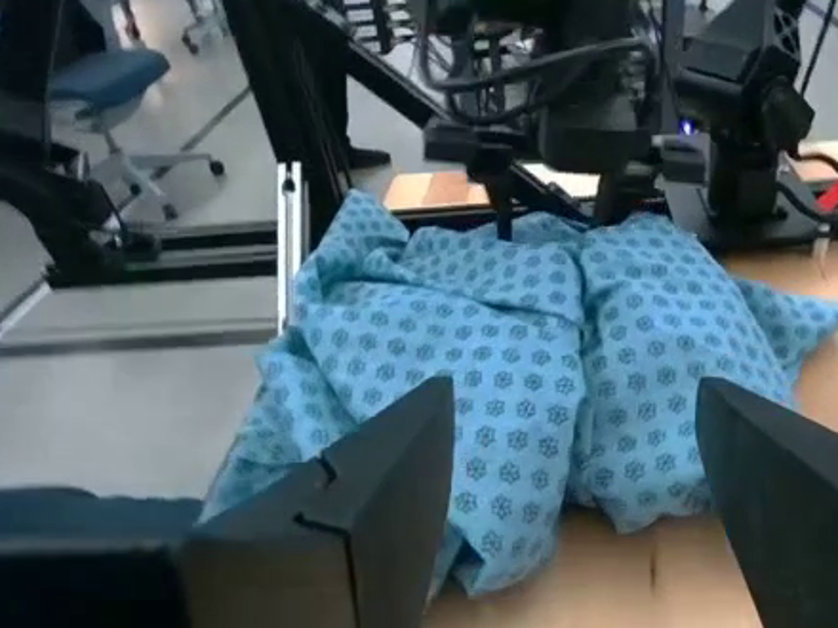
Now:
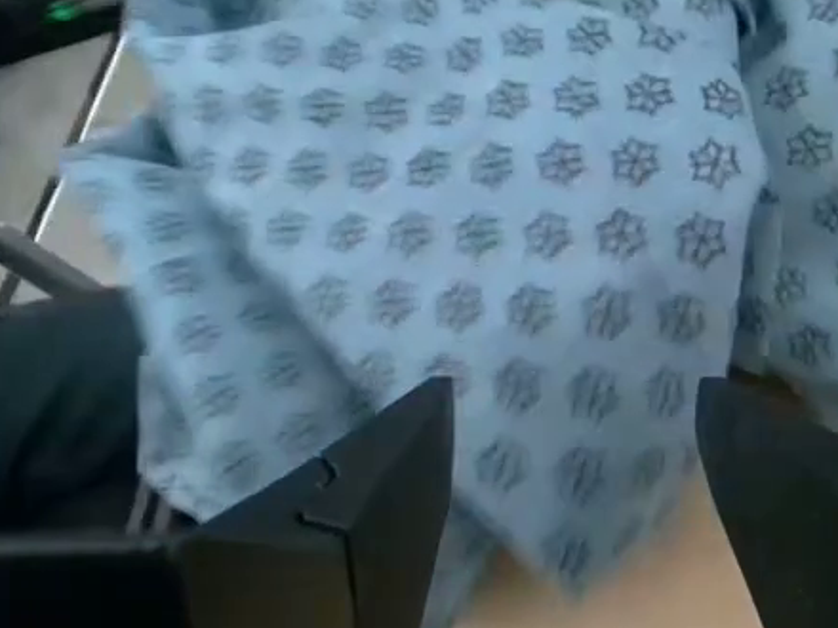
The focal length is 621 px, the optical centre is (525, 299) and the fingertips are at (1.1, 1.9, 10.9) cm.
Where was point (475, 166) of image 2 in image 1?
[465, 378]
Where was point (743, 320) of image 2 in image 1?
[575, 460]
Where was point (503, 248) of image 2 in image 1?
[475, 411]
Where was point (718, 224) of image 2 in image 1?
[564, 408]
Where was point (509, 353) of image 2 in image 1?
[473, 453]
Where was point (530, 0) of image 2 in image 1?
[494, 314]
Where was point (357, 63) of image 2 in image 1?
[413, 330]
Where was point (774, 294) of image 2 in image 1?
[590, 451]
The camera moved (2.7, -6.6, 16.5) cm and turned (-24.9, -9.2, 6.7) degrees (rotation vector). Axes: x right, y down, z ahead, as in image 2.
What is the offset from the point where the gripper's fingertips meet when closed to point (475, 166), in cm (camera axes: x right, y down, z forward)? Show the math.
In image 1: (465, 378)
Lens distortion: small
Corrected for the turn = (465, 378) rotated by (24.9, 9.2, -6.7) degrees = (559, 102)
Shift in x = 559 − 475 = 84 px
Pixels from centre = 559 − 525 = 34 px
Depth = (focal length × move right − pixels from centre × move ahead) / shift = (621 × 2.7 − 34 × 16.5) / 84 = (1676.7 − 561) / 84 = 1115.7 / 84 = 13.3 cm
Right of the camera = (x − centre x) × depth / focal length = (475 − 525) × 13.3 / 621 = -1.1 cm
Down from the camera = (y − centre y) × depth / focal length = (166 − 299) × 13.3 / 621 = -2.8 cm
Offset = (right, down, depth) − fingertips = (-1.1, -2.8, 13.3) − (1.1, 1.9, 10.9) = (-2.2, -4.7, 2.4) cm
Would closing now pinch that exact spot? no
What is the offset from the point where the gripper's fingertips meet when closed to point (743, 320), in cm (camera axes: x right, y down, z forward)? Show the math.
In image 1: (575, 460)
Lens distortion: small
Corrected for the turn = (575, 460) rotated by (24.9, 9.2, -6.7) degrees = (680, 173)
Shift in y = 173 − 320 = -147 px
Pixels from centre = 173 − 299 = -126 px
Depth = (focal length × move down − pixels from centre × move ahead) / shift = (621 × (-6.6) − (-126) × 16.5) / (-147) = (-4098.6 − (-2079)) / (-147) = -2019.6 / (-147) = 13.7 cm
Right of the camera = (x − centre x) × depth / focal length = (743 − 525) × 13.7 / 621 = 4.8 cm
Down from the camera = (y − centre y) × depth / focal length = (320 − 299) × 13.7 / 621 = 0.5 cm
Offset = (right, down, depth) − fingertips = (4.8, 0.5, 13.7) − (1.1, 1.9, 10.9) = (3.7, -1.4, 2.8) cm
Would closing now pinch that exact spot? no
